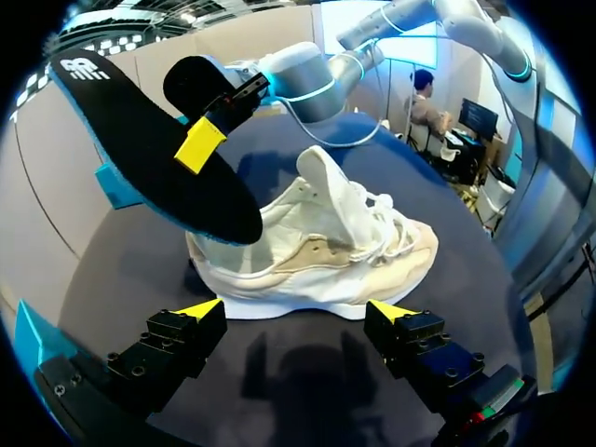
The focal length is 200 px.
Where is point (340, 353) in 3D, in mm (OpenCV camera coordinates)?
(46, 131, 174)

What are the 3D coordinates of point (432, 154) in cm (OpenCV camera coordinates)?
(137.8, -75.1, 153.9)

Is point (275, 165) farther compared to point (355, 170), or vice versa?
point (275, 165)

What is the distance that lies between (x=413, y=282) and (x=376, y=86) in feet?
7.211

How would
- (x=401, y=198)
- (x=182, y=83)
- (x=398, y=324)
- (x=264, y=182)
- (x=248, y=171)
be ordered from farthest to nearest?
(x=248, y=171), (x=264, y=182), (x=401, y=198), (x=182, y=83), (x=398, y=324)

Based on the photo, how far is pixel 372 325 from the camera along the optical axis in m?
0.099

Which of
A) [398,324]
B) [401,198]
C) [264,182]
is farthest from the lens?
[264,182]

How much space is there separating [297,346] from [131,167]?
21.2 cm

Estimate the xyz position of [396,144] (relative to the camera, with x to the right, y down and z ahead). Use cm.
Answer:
(32.8, -27.4, 54.5)

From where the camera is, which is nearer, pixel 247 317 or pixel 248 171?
pixel 247 317

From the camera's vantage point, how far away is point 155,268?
26.1 cm

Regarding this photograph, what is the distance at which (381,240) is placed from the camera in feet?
0.509

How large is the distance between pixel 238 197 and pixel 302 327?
0.151 m

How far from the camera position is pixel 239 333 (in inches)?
7.65

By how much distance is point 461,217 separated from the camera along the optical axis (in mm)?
298

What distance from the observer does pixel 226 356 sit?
175 mm

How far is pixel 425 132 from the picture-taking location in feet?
4.681

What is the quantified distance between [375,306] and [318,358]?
0.120 m

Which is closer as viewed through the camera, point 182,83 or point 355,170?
point 182,83

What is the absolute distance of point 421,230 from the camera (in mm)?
195

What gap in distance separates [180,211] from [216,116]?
89 millimetres

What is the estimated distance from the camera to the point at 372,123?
2.378 feet

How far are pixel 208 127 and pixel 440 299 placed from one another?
31.5cm
